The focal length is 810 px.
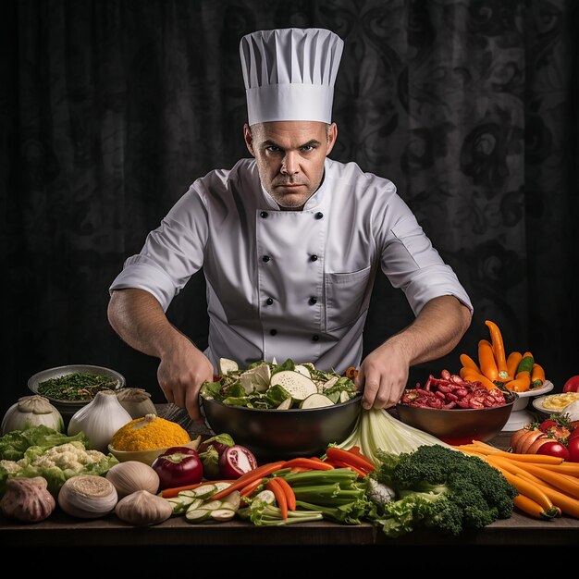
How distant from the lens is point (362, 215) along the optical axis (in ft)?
9.54

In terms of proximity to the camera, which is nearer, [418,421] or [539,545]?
[539,545]

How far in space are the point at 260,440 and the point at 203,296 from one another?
201cm

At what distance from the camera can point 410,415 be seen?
6.79ft

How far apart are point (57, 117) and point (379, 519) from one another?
2781 mm

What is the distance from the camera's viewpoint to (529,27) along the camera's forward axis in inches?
142

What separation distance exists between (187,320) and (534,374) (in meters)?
1.82

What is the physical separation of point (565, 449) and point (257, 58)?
5.29 feet

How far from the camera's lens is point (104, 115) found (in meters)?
3.73

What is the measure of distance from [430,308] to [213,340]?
3.27 ft

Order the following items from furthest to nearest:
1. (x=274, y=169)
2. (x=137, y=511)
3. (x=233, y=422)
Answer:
1. (x=274, y=169)
2. (x=233, y=422)
3. (x=137, y=511)

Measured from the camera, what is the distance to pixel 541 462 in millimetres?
1835

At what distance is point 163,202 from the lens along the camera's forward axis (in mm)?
3775

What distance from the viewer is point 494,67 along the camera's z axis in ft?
11.9

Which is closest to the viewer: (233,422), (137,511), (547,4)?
(137,511)

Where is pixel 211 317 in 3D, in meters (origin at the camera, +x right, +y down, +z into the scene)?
(-0.31, 0.11, 3.16)

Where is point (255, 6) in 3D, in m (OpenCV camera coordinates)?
(-0.15, -1.28, 3.63)

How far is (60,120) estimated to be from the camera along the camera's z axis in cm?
375

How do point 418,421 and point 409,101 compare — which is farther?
point 409,101

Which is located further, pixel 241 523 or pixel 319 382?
pixel 319 382

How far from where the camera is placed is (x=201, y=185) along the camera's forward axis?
2.99 meters

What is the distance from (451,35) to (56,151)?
1.89 metres

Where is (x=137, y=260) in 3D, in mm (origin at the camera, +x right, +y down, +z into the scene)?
(-508, -97, 2693)
